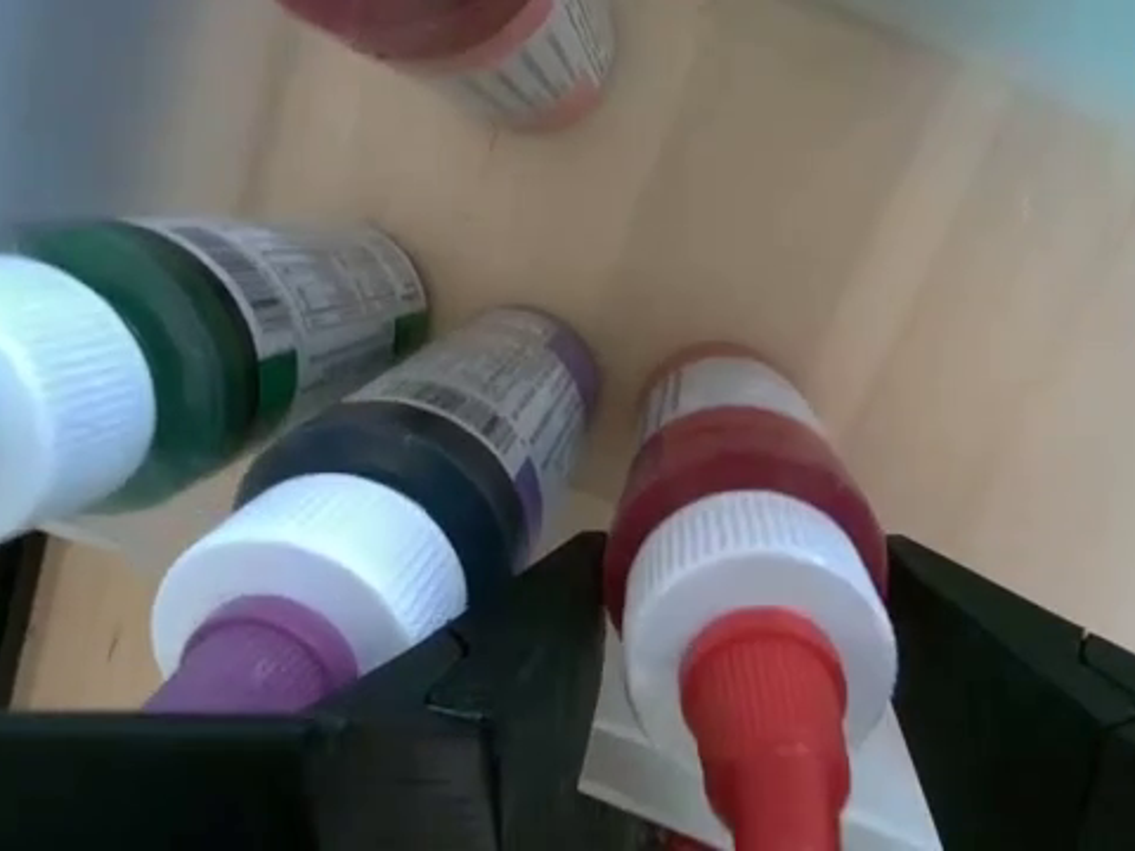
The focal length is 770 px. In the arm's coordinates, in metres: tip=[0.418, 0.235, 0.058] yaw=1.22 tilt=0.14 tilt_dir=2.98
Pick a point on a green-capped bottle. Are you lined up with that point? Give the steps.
Green-capped bottle: at (128, 355)
Going straight down, the gripper lands at: (737, 566)
Gap right in the image ≈ -0.064 m
Gap up in the image ≈ 0.033 m
Image right, in the arm's axes = (cos(yaw), sin(yaw)) = (cos(1.22), sin(1.22)) = (0.344, 0.939)
Image up, in the arm's axes = (-sin(yaw), cos(yaw)) = (-0.939, 0.344)
Move = gap right · image right + gap up · image up = -0.064 · (0.344, 0.939) + 0.033 · (-0.939, 0.344) = (-0.053, -0.049) m
New position = tip + move = (0.418, 0.235) + (-0.053, -0.049) = (0.365, 0.186) m
Length of the move = √((-0.053)² + (-0.049)²) = 0.072 m
Lined up (within 0.02 m)? 0.072 ≥ 0.02, so no
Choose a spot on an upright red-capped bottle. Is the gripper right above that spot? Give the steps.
Upright red-capped bottle: at (746, 556)
Going straight down, the gripper lands at: (737, 566)
Gap right in the image ≈ -0.001 m
Gap up in the image ≈ 0.015 m
Image right, in the arm's axes = (cos(yaw), sin(yaw)) = (cos(1.22), sin(1.22)) = (0.344, 0.939)
Image up, in the arm's axes = (-sin(yaw), cos(yaw)) = (-0.939, 0.344)
Move = gap right · image right + gap up · image up = -0.001 · (0.344, 0.939) + 0.015 · (-0.939, 0.344) = (-0.014, 0.004) m
New position = tip + move = (0.418, 0.235) + (-0.014, 0.004) = (0.404, 0.239) m
Length of the move = √((-0.014)² + 0.004²) = 0.015 m
Lined up (within 0.02 m)? 0.015 < 0.02, so yes
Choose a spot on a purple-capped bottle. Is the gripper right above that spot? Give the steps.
Purple-capped bottle: at (388, 511)
Going straight down, the gripper lands at: (737, 566)
Gap right in the image ≈ -0.036 m
Gap up in the image ≈ 0.018 m
Image right, in the arm's axes = (cos(yaw), sin(yaw)) = (cos(1.22), sin(1.22)) = (0.344, 0.939)
Image up, in the arm's axes = (-sin(yaw), cos(yaw)) = (-0.939, 0.344)
Move = gap right · image right + gap up · image up = -0.036 · (0.344, 0.939) + 0.018 · (-0.939, 0.344) = (-0.029, -0.028) m
New position = tip + move = (0.418, 0.235) + (-0.029, -0.028) = (0.389, 0.207) m
Length of the move = √((-0.029)² + (-0.028)²) = 0.040 m
Lined up (within 0.02 m)? 0.040 ≥ 0.02, so no
